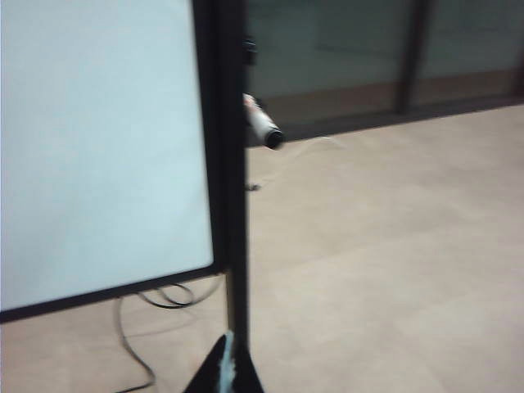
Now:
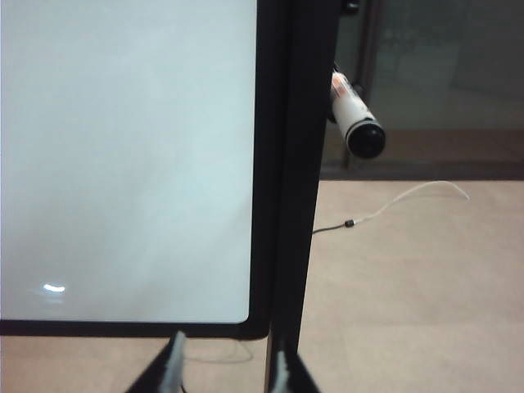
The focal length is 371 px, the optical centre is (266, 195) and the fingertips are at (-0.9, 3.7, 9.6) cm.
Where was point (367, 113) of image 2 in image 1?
[272, 124]
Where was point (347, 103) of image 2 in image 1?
[257, 117]
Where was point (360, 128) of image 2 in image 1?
[271, 135]
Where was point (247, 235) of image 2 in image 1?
[203, 209]
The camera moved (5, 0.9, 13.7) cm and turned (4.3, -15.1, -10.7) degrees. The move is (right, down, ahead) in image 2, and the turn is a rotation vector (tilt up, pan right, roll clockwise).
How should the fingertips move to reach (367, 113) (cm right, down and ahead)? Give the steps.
Match in image 1: (272, 124)
Lens distortion: small
With the camera's turn undone = (272, 124) rotated by (-4.3, 15.1, 10.7) degrees = (383, 162)
Parallax in y = 162 - 113 = 49 px
Pixels from centre = 162 - 195 = -33 px
Depth = (focal length * move down - pixels from centre * move ahead) / parallax = (371 * 0.9 - (-33) * 13.7) / 49 = (333.9 - (-452.1)) / 49 = 786 / 49 = 16.0 cm
Right of the camera = (x - centre x) * depth / focal length = (367 - 266) * 16.0 / 371 = 4.4 cm
Down from the camera = (y - centre y) * depth / focal length = (113 - 195) * 16.0 / 371 = -3.5 cm
From the fingertips = (right, down, depth) - fingertips = (4.4, -3.5, 16.0) - (-0.9, 3.7, 9.6) = (5.3, -7.2, 6.4) cm
Between the fingers? no
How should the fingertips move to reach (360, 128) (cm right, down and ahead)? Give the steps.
Match in image 1: (271, 135)
Lens distortion: small
With the camera's turn undone = (271, 135) rotated by (-4.3, 15.1, 10.7) degrees = (379, 173)
Parallax in y = 173 - 128 = 45 px
Pixels from centre = 173 - 195 = -22 px
Depth = (focal length * move down - pixels from centre * move ahead) / parallax = (371 * 0.9 - (-22) * 13.7) / 45 = (333.9 - (-301.4)) / 45 = 635.3 / 45 = 14.1 cm
Right of the camera = (x - centre x) * depth / focal length = (360 - 266) * 14.1 / 371 = 3.6 cm
Down from the camera = (y - centre y) * depth / focal length = (128 - 195) * 14.1 / 371 = -2.5 cm
From the fingertips = (right, down, depth) - fingertips = (3.6, -2.5, 14.1) - (-0.9, 3.7, 9.6) = (4.5, -6.2, 4.5) cm
Between the fingers? no
